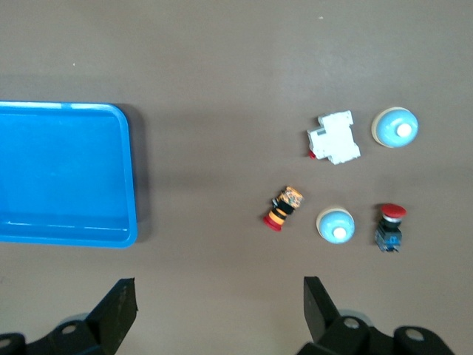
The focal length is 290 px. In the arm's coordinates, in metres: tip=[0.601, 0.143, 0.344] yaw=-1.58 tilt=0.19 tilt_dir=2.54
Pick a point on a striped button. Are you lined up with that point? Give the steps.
Striped button: pixel (283, 206)
Where the gripper would land: (250, 159)
Error right in the picture ≈ 0.058 m
Error up in the picture ≈ -0.075 m
Picture right, in the arm's axes = (cos(yaw), sin(yaw)) = (cos(-1.58), sin(-1.58)) = (-0.009, -1.000)
Picture up, in the arm's axes = (-sin(yaw), cos(yaw)) = (1.000, -0.009)
Move = error right · picture right + error up · picture up = 0.058 · (-0.009, -1.000) + (-0.075) · (1.000, -0.009) = (-0.076, -0.057) m
New position = tip + move = (0.601, 0.143) + (-0.076, -0.057) = (0.525, 0.086) m
Length of the move = √((-0.076)² + (-0.057)²) = 0.095 m
Lined up (within 0.02 m)? 0.095 ≥ 0.02, so no
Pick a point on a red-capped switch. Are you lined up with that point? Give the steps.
Red-capped switch: pixel (389, 225)
Where the gripper would land: (250, 159)
Error right in the picture ≈ 0.236 m
Error up in the picture ≈ -0.107 m
Picture right, in the arm's axes = (cos(yaw), sin(yaw)) = (cos(-1.58), sin(-1.58)) = (-0.009, -1.000)
Picture up, in the arm's axes = (-sin(yaw), cos(yaw)) = (1.000, -0.009)
Move = error right · picture right + error up · picture up = 0.236 · (-0.009, -1.000) + (-0.107) · (1.000, -0.009) = (-0.109, -0.235) m
New position = tip + move = (0.601, 0.143) + (-0.109, -0.235) = (0.492, -0.092) m
Length of the move = √((-0.109)² + (-0.235)²) = 0.259 m
Lined up (within 0.02 m)? 0.259 ≥ 0.02, so no
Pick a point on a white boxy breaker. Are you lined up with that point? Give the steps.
White boxy breaker: pixel (335, 137)
Where the gripper would land: (250, 159)
Error right in the picture ≈ 0.135 m
Error up in the picture ≈ 0.042 m
Picture right, in the arm's axes = (cos(yaw), sin(yaw)) = (cos(-1.58), sin(-1.58)) = (-0.009, -1.000)
Picture up, in the arm's axes = (-sin(yaw), cos(yaw)) = (1.000, -0.009)
Move = error right · picture right + error up · picture up = 0.135 · (-0.009, -1.000) + 0.042 · (1.000, -0.009) = (0.041, -0.135) m
New position = tip + move = (0.601, 0.143) + (0.041, -0.135) = (0.642, 0.008) m
Length of the move = √(0.041² + (-0.135)²) = 0.141 m
Lined up (within 0.02 m)? 0.141 ≥ 0.02, so no
